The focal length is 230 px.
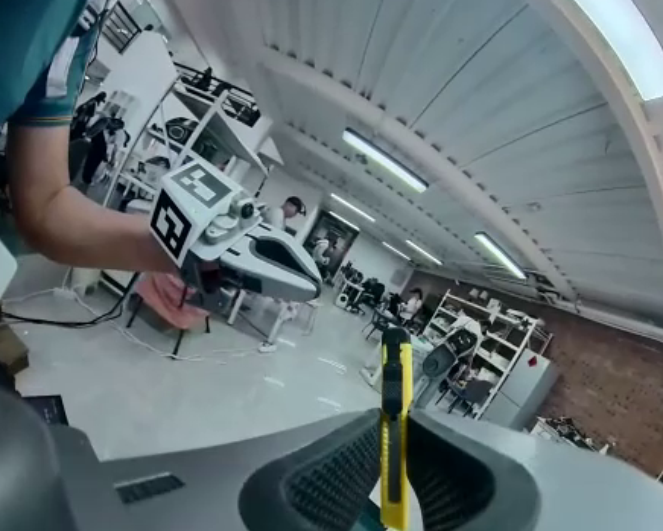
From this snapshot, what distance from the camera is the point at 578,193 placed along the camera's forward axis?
177.8cm

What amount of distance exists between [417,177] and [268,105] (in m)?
3.754

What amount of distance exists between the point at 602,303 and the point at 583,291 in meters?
0.547

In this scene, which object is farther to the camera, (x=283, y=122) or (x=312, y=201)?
(x=312, y=201)

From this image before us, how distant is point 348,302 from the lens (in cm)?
720.9

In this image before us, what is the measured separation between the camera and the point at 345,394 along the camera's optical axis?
3.092 meters

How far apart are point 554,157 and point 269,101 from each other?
17.324ft

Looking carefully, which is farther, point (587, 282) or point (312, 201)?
point (312, 201)

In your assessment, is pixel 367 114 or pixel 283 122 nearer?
pixel 367 114

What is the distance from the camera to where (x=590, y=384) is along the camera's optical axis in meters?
2.271

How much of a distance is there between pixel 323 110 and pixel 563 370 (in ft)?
24.210

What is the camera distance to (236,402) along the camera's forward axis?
2096 mm

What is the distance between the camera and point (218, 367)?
248.0 centimetres

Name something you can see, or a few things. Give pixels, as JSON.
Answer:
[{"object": "knife", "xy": [394, 422]}]

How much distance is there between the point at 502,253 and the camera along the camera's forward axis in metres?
3.590

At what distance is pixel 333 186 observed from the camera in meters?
7.222

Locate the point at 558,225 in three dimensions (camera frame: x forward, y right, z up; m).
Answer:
(2.471, 3.429, 0.750)

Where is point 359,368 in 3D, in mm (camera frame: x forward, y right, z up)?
(4194, 491, -2014)
